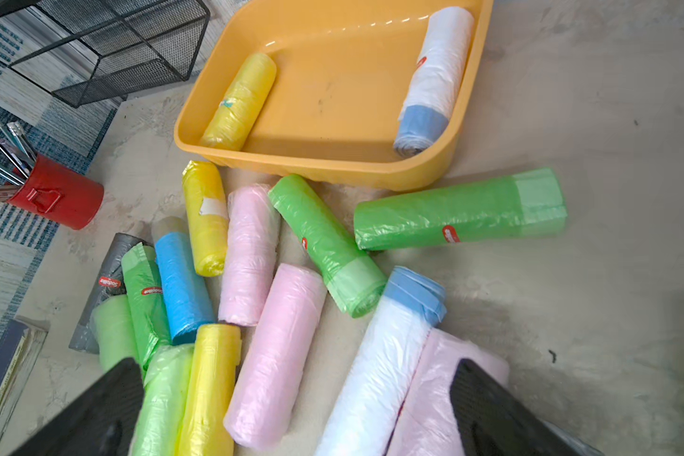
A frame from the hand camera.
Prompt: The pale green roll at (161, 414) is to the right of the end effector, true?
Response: No.

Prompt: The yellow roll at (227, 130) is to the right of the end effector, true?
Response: No.

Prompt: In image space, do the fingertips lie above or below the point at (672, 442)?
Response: Above.

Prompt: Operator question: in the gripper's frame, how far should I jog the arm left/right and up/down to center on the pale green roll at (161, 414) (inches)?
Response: Left by 4.9 inches; down by 8.0 inches.

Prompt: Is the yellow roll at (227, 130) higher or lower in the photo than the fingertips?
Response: Higher.

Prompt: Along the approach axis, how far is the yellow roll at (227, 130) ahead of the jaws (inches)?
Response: Approx. 13.8 inches.

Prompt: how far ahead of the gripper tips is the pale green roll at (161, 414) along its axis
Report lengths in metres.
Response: Approx. 0.116 metres.

